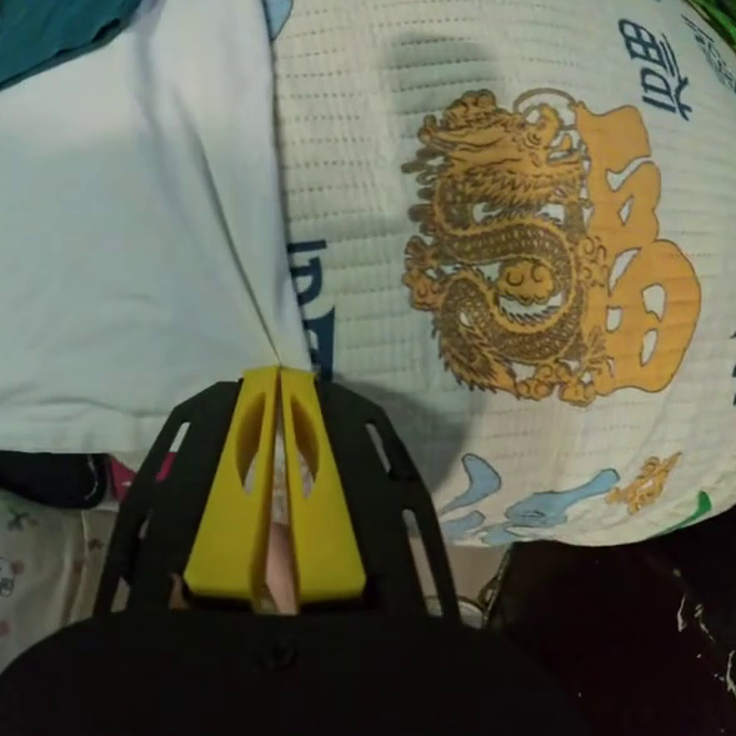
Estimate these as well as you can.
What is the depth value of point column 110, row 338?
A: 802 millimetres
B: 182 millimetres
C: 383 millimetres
C

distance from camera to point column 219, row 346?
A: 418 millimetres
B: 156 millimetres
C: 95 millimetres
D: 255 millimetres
A

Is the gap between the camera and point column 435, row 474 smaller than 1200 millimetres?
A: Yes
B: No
A

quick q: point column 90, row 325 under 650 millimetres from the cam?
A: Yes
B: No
A

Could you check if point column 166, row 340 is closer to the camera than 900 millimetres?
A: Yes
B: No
A

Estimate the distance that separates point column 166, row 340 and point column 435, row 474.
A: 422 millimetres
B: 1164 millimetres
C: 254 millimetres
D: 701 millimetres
A

